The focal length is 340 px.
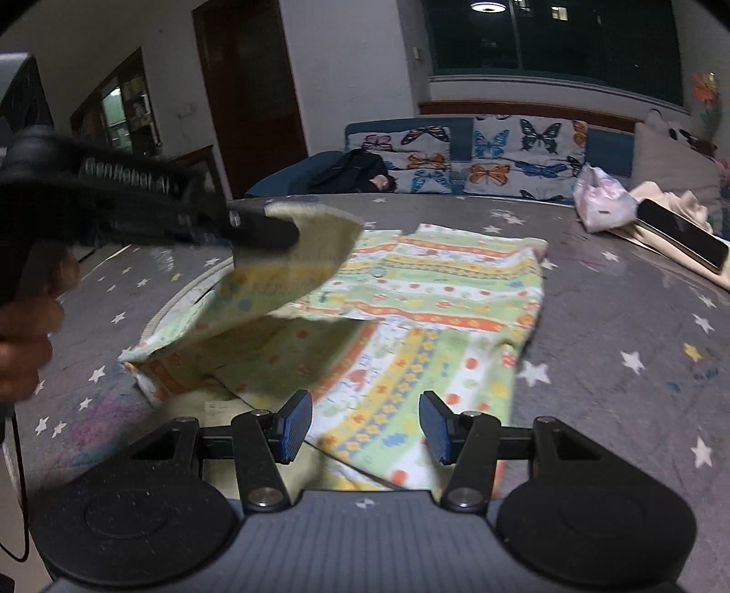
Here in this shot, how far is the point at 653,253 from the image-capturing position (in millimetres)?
317

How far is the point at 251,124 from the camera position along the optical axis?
2336 mm

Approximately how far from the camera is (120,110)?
2.838 metres

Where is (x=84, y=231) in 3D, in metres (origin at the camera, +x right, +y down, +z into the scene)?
(-0.103, -0.031, 0.090)

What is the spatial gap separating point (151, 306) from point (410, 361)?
34.9 centimetres

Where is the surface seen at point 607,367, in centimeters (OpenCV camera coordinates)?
(17.9, 3.8, 20.1)

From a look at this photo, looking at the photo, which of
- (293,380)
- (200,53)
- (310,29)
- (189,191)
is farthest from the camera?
(200,53)

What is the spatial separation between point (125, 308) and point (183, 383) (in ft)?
0.847

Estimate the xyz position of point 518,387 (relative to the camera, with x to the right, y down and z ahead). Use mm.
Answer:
(102, 48, 206)

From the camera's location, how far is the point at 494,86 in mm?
1839

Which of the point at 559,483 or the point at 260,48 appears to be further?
the point at 260,48

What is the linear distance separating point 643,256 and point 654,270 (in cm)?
3.3

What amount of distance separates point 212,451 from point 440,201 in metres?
0.517

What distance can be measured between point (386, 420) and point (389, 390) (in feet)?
0.086

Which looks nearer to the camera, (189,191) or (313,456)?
(189,191)

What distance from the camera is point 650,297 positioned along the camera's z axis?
252 mm

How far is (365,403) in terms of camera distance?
0.686 ft

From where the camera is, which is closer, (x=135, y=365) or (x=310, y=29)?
(x=135, y=365)

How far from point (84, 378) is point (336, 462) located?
12.42 inches

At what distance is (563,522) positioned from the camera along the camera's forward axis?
0.139 ft

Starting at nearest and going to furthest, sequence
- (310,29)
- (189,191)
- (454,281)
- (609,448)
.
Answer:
1. (189,191)
2. (609,448)
3. (454,281)
4. (310,29)

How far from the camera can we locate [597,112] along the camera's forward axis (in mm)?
1377

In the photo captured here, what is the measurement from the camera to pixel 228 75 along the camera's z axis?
210.4cm
